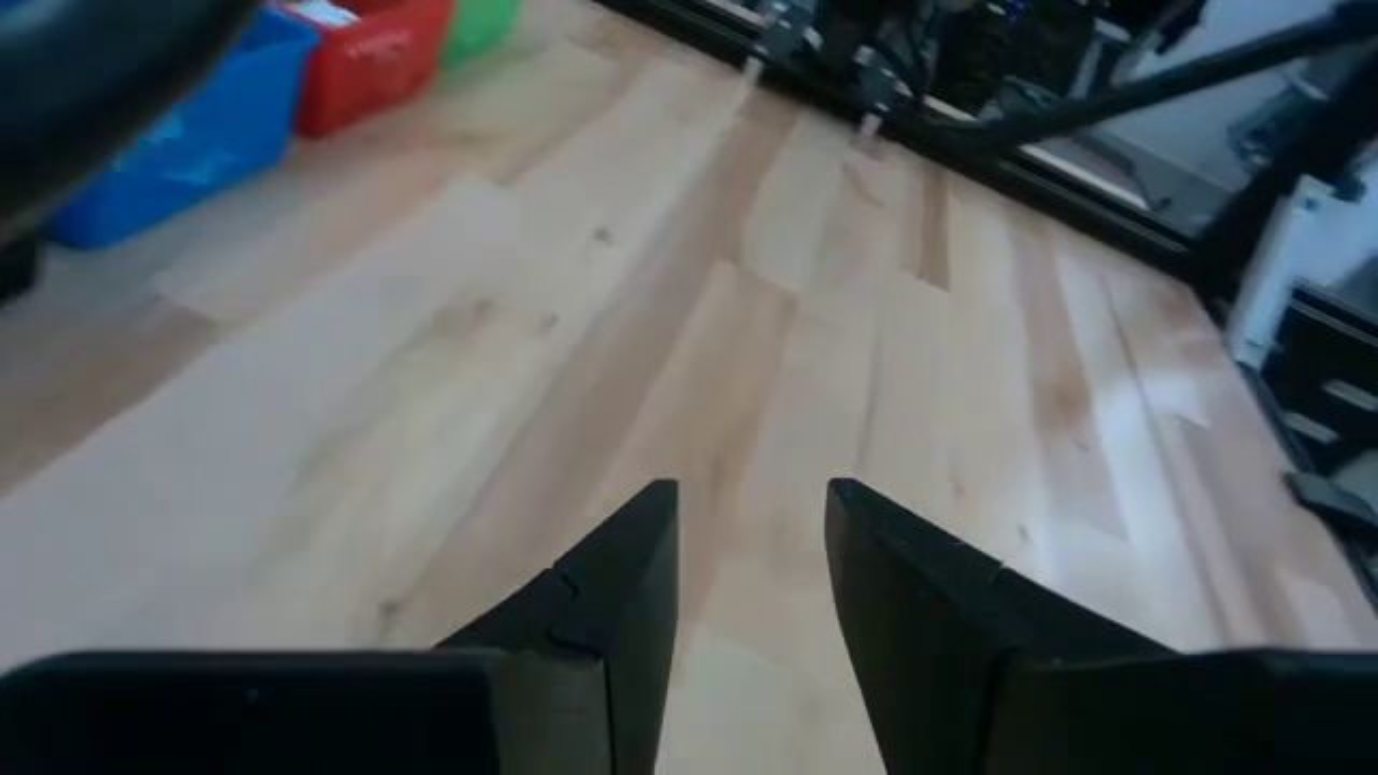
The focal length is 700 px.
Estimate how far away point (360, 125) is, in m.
0.339
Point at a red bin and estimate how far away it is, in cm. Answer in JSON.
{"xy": [375, 61], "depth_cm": 31.6}
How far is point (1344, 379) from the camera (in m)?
0.589
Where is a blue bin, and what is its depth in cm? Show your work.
Position in the image: (218, 141)
Edges: (110, 244), (319, 39)
Apparent span = √((319 - 110)² + (244 - 39)²) = 293 px
Real span ≈ 10.7 cm
Depth = focal length × real span / apparent span = 700 × 10.7 / 293 = 25.6 cm
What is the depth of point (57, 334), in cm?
20.7
